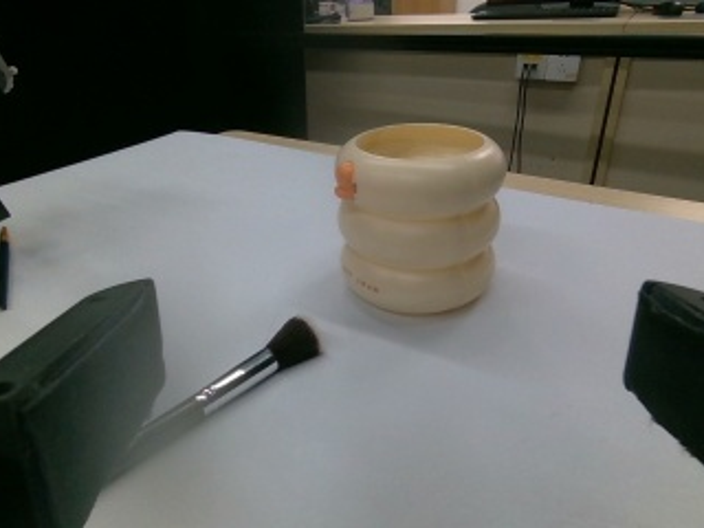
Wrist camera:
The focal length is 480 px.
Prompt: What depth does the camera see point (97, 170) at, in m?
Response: Approximately 0.586 meters.

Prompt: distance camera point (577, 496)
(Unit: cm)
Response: 19.0 centimeters from the camera.

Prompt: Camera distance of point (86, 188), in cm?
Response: 53.5 centimeters.

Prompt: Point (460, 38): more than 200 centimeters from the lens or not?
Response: No.

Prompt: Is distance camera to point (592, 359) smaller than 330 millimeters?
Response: Yes.

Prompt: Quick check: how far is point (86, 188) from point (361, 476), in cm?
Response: approx 48.3 centimeters

